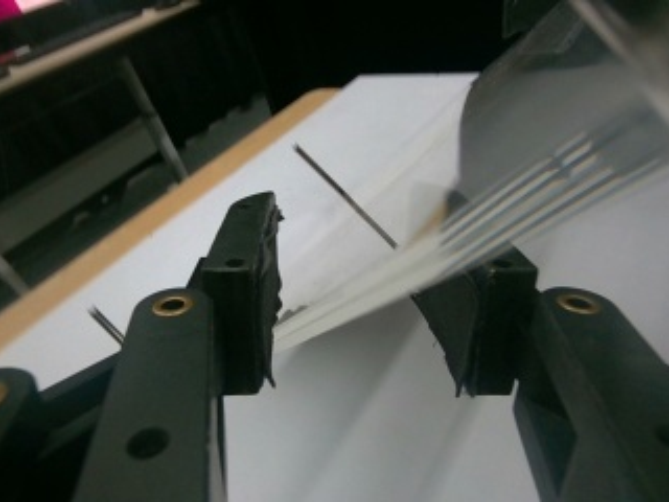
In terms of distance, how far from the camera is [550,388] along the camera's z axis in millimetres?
79

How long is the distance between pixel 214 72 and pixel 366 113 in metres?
2.288

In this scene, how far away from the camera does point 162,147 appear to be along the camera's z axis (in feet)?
6.077

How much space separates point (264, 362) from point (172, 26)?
1.458 metres

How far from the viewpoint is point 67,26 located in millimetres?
1558

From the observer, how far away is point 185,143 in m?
2.537

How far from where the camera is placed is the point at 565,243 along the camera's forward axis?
0.312 meters

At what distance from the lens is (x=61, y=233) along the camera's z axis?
6.825 feet

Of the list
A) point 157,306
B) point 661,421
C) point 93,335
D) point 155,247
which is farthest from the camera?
point 155,247

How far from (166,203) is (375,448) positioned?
434 mm

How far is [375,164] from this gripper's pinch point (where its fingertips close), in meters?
0.370

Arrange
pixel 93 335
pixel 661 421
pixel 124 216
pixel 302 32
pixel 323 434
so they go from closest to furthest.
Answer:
1. pixel 661 421
2. pixel 323 434
3. pixel 93 335
4. pixel 302 32
5. pixel 124 216

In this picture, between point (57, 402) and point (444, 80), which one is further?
point (444, 80)

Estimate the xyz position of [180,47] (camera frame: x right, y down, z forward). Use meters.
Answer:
(-0.812, -1.076, 2.364)

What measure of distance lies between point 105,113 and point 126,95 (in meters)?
0.131

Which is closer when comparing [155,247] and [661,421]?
[661,421]

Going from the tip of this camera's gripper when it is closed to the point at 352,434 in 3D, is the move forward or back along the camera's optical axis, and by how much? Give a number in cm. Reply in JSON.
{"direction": "forward", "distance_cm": 13.3}

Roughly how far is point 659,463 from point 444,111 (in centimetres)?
51.1

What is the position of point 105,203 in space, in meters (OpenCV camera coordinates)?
(-1.140, -0.234, 2.221)

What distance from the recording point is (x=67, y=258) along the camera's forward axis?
6.306 feet

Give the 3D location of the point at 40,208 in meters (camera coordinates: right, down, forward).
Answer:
(-1.059, -0.155, 1.597)

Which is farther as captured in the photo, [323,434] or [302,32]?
[302,32]

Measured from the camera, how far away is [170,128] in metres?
2.446

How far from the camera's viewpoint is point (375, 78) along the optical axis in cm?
66.8

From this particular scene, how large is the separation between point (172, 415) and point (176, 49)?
8.748 feet

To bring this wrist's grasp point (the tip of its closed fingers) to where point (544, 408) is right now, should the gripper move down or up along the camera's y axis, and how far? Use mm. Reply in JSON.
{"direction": "down", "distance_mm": 33}

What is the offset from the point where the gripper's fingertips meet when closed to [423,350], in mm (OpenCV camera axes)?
(51, 64, 163)
